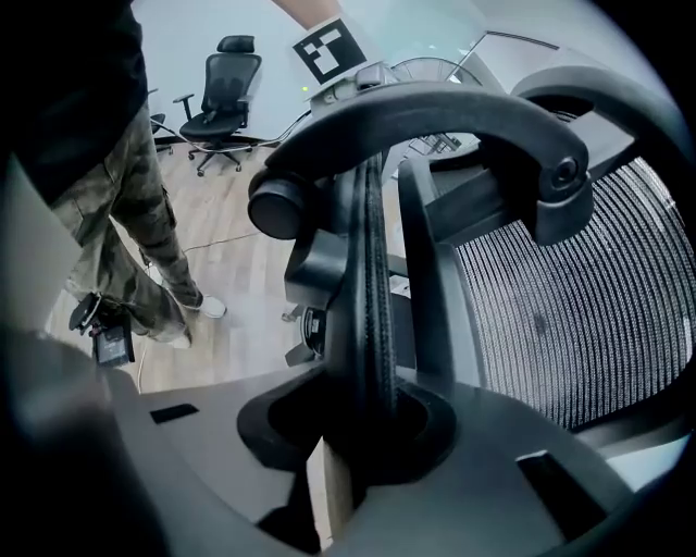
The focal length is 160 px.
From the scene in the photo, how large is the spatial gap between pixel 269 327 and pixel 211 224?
2.875ft

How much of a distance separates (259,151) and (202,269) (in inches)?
58.22

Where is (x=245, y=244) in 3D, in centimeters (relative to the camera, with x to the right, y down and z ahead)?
(-74.0, -24.7, 102.7)

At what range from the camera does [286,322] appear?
0.964 m

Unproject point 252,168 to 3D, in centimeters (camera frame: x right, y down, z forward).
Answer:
(-96.5, -110.0, 130.0)

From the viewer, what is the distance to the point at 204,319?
75.9 centimetres

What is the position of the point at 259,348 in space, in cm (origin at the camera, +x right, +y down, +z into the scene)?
(-52.7, 40.2, 83.8)

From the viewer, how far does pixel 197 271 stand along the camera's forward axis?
2.706 ft

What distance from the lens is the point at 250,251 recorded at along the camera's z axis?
1026mm

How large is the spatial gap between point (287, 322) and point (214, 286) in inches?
20.32

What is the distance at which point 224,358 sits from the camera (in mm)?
732

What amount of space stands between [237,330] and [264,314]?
0.185 metres

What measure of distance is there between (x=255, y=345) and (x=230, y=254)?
0.624m

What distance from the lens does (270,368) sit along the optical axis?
82.0 centimetres

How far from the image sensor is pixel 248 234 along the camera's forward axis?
1.061 meters

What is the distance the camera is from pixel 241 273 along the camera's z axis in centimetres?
95.2

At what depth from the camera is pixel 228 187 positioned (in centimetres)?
112.1
